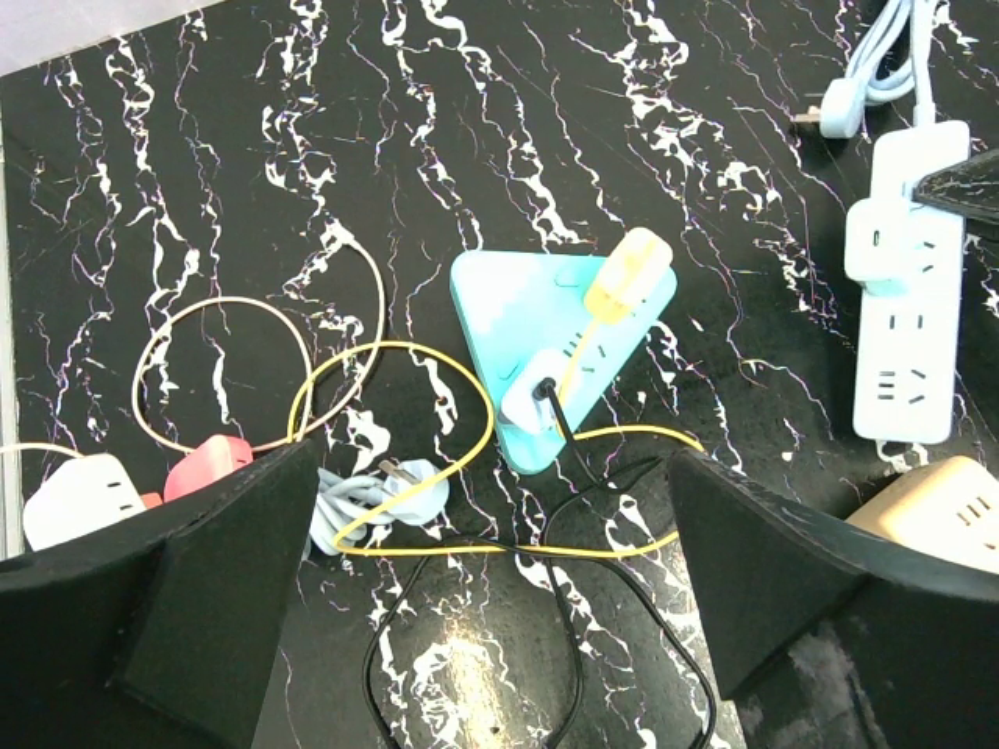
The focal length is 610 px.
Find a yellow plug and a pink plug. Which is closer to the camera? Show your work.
Yellow plug: at (636, 266), depth ~ 31.3 cm
Pink plug: at (220, 456), depth ~ 35.3 cm
Comparison: 31.3 < 35.3
Closer to the camera: yellow plug
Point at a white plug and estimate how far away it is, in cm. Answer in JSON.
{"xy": [88, 495], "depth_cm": 28.5}
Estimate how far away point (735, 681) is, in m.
0.109
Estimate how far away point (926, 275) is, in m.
0.320
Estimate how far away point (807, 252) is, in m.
0.392
